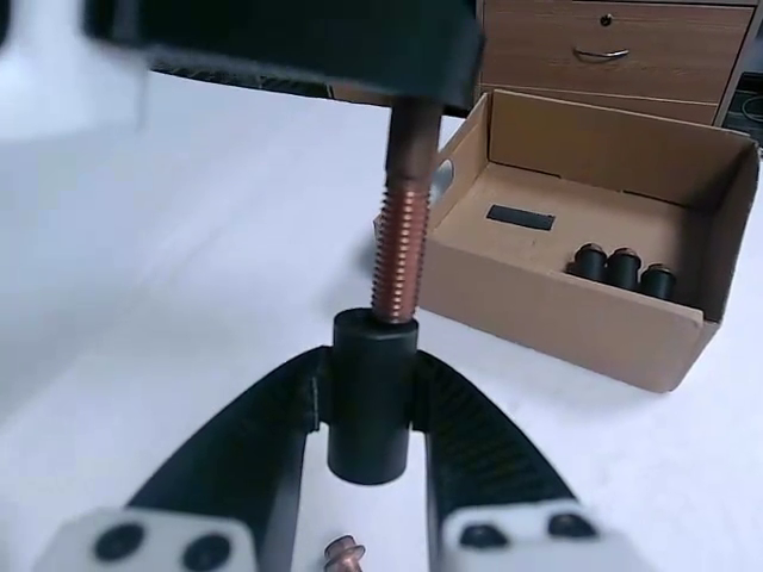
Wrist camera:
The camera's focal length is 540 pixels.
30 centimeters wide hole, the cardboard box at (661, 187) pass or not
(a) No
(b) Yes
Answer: b
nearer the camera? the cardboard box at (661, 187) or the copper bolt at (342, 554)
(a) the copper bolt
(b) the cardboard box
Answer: a
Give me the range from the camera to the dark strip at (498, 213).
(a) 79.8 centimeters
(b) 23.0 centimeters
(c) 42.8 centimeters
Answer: c
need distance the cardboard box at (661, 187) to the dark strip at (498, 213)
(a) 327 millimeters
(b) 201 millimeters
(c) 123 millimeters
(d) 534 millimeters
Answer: c
